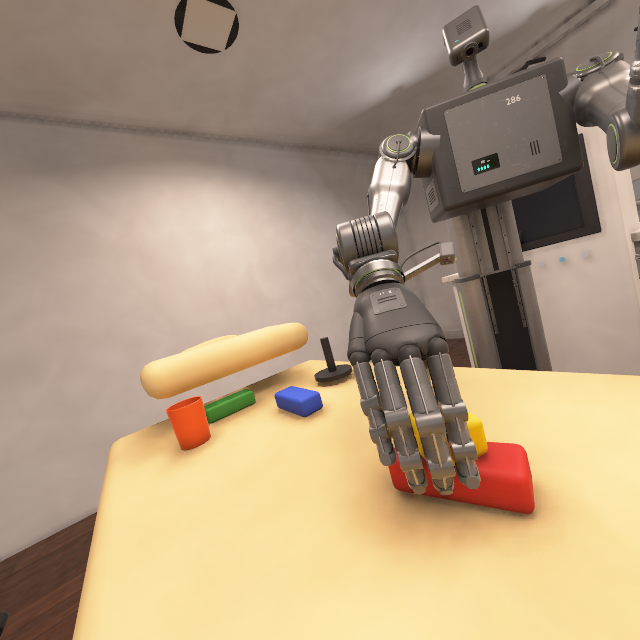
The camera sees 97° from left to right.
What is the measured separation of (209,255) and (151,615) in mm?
2542

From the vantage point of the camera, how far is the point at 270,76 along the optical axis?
2.11 metres

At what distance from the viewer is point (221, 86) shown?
2081 mm

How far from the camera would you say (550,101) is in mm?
734

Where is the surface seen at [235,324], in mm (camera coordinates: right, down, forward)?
(-772, 41, 2575)

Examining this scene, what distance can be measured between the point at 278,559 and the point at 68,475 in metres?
2.41

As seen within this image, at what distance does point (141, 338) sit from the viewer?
2159mm

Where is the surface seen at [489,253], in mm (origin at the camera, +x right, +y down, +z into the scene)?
(594, -233, 987)

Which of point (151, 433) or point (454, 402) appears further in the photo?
point (151, 433)

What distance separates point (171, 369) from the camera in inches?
26.87

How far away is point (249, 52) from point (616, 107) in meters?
2.17

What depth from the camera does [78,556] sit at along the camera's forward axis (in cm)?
152.6

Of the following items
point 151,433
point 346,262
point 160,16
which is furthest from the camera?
point 160,16

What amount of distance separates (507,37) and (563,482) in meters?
3.54

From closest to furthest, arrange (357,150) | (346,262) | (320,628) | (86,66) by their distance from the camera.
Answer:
(320,628)
(346,262)
(86,66)
(357,150)

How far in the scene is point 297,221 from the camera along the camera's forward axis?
3.06m

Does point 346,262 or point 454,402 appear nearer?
point 454,402

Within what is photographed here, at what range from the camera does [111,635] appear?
9.45 inches

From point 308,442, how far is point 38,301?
2.32 meters

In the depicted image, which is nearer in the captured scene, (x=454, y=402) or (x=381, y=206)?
(x=454, y=402)

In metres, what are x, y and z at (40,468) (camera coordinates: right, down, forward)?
(-1.777, 0.944, 1.793)

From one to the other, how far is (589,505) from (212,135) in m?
3.22

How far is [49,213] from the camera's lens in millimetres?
1928
